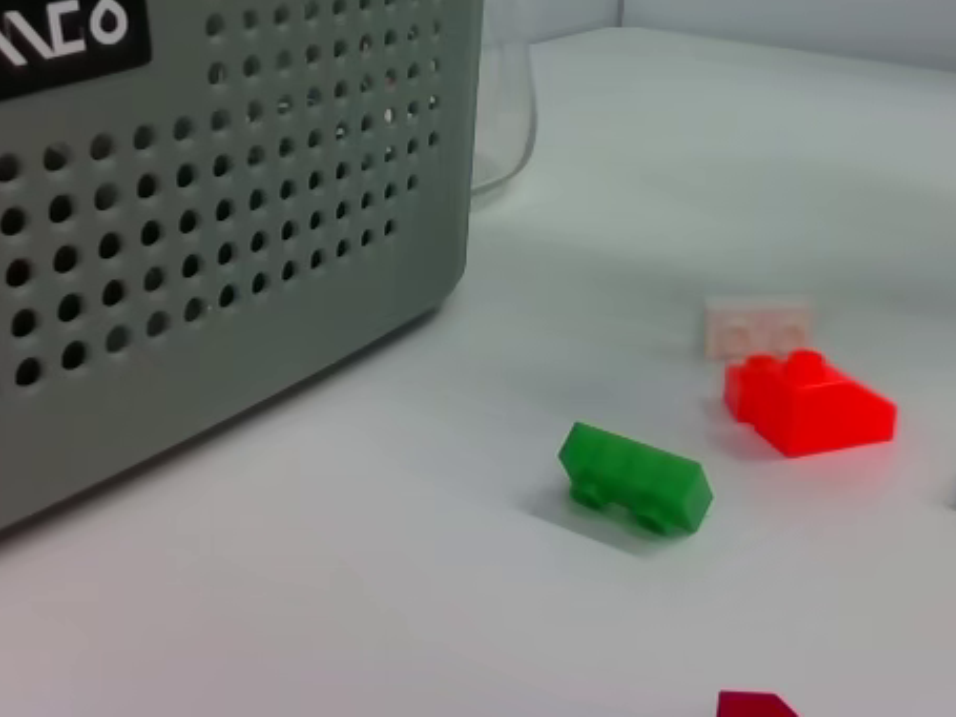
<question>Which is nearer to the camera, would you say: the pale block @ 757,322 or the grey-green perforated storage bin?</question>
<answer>The grey-green perforated storage bin</answer>
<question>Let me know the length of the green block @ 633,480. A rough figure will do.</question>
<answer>3 cm</answer>
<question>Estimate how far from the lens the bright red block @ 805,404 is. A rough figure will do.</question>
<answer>31 cm</answer>
